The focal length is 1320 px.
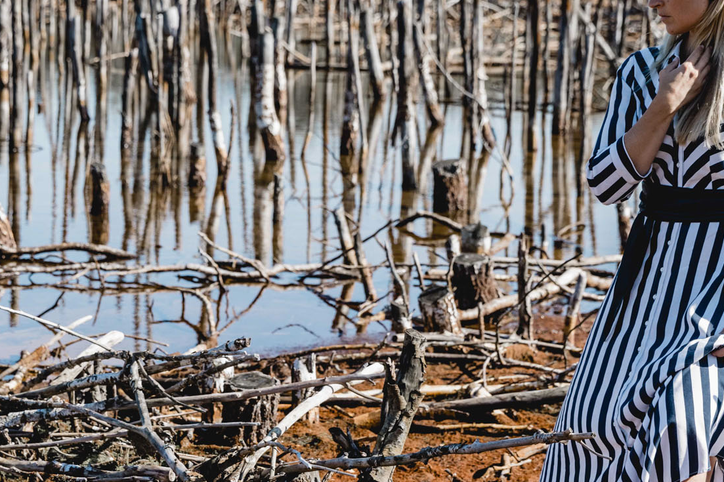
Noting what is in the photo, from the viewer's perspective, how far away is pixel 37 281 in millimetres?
7093

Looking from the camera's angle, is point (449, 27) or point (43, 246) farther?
point (449, 27)

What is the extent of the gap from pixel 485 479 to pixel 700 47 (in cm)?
194

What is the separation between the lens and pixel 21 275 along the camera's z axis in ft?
23.6

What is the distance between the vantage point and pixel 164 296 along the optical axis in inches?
271

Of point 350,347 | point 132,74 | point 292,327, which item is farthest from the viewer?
point 132,74

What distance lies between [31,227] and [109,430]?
517cm

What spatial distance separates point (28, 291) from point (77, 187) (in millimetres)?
3270

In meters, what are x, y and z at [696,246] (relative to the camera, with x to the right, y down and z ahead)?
(0.69, 0.01, 2.79)

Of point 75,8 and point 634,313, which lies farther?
point 75,8

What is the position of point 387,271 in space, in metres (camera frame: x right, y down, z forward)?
(0.15, 0.18, 7.70)

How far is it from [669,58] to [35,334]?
3918mm

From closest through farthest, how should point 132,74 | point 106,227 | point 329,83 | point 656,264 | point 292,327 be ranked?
point 656,264 < point 292,327 < point 106,227 < point 132,74 < point 329,83

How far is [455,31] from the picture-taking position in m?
20.2

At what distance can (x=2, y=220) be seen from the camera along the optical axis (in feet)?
23.9

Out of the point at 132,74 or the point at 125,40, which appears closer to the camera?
the point at 132,74

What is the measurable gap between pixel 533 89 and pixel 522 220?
218cm

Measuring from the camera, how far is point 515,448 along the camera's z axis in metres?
4.41

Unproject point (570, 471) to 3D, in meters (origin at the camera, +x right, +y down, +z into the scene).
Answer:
(0.46, 0.51, 2.93)

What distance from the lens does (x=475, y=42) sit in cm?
1037

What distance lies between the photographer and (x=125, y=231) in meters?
8.48

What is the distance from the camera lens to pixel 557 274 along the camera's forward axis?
6004 millimetres

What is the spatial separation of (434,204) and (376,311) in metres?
2.60
